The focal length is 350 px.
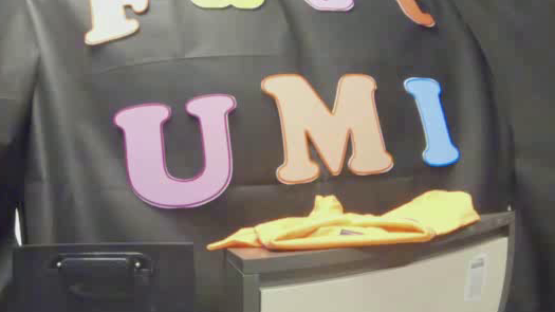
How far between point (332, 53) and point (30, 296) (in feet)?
3.387

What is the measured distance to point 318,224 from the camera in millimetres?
366

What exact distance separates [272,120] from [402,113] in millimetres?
416

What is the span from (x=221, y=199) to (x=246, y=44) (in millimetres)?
488

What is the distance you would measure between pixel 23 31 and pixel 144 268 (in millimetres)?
797

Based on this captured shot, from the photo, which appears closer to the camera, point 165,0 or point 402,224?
point 402,224

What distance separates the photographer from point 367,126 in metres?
0.941

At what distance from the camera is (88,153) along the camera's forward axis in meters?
0.790

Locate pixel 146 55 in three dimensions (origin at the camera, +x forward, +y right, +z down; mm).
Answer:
(857, -330, -320)

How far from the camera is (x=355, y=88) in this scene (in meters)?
0.962

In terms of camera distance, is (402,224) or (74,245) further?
(74,245)

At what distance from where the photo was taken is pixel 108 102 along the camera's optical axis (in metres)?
0.823

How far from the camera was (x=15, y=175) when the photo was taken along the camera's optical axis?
0.620 meters

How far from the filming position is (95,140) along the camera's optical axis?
0.804 meters

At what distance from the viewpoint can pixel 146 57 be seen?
2.807 feet

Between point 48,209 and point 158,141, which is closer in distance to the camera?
point 48,209

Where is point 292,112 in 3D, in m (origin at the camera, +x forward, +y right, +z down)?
(0.892, 0.043, -0.125)

